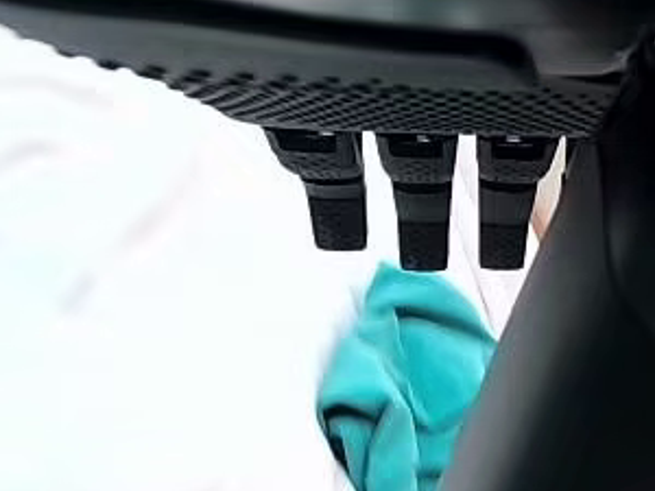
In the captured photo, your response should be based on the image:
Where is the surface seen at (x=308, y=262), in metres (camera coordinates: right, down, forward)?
(-0.009, 0.010, 0.404)

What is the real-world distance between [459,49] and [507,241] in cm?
10.0

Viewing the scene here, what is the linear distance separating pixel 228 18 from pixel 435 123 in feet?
0.116

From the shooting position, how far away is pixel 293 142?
14.3cm

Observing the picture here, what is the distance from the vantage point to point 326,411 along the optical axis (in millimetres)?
376

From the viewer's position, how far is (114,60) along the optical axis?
0.106m

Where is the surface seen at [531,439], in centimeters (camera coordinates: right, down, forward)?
(2.4, 2.4, 7.7)

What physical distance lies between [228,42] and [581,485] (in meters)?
0.067

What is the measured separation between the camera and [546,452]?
74 mm

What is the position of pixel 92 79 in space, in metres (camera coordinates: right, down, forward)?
(-0.101, -0.075, 0.337)

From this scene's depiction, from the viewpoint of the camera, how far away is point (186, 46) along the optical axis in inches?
3.68

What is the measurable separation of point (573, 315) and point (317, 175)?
3.85 inches

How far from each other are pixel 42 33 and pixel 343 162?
2.72 inches

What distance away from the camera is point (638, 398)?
0.058 metres

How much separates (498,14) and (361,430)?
34.1 centimetres

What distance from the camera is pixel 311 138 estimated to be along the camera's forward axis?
0.460 ft

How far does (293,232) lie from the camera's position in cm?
40.3

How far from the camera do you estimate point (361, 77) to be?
0.290ft
